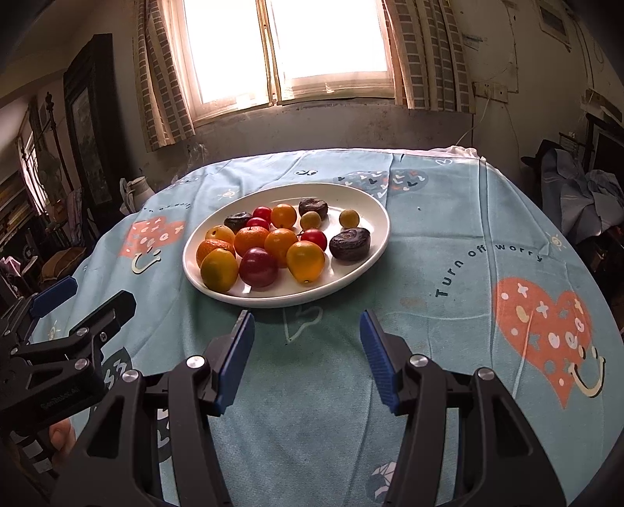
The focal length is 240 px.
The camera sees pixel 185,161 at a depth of 1.196 metres.
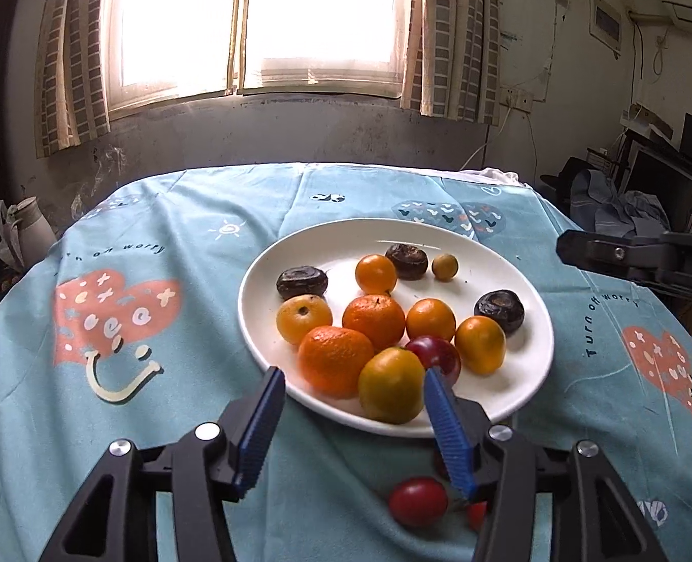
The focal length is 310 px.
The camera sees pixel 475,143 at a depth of 1.040 metres.
